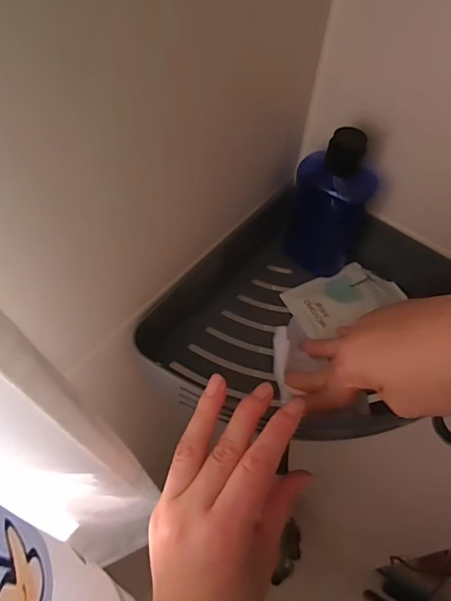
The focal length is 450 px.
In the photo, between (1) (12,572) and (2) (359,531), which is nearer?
(1) (12,572)

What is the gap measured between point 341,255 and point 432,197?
0.327 m

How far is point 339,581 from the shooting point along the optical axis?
128.6 cm

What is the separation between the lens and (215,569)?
23.8cm

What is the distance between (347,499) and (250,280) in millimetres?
1158

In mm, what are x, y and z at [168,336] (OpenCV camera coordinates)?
(-45, 28, 360)

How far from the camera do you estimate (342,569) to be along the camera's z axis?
4.238 ft

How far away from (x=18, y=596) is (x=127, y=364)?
0.636 feet

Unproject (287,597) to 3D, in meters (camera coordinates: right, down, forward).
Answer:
(0.180, 0.862, 1.308)

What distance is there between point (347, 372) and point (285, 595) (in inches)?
52.07

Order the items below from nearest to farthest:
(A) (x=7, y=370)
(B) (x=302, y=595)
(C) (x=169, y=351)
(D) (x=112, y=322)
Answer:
(A) (x=7, y=370), (D) (x=112, y=322), (C) (x=169, y=351), (B) (x=302, y=595)

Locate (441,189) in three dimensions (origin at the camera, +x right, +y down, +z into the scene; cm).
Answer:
(30.3, -15.6, 63.3)

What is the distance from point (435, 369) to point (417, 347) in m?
0.014

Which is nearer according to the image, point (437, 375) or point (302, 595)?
point (437, 375)

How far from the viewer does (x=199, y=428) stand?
0.273m

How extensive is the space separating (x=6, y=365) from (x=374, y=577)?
1417mm

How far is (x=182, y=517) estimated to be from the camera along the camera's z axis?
24.7cm

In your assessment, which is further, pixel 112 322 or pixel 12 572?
pixel 112 322

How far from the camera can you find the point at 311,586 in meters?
1.301

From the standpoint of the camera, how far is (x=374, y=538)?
1.281 m

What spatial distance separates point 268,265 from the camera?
41.5cm

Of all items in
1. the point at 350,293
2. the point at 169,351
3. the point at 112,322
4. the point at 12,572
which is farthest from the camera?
the point at 350,293

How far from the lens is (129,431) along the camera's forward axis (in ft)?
1.085
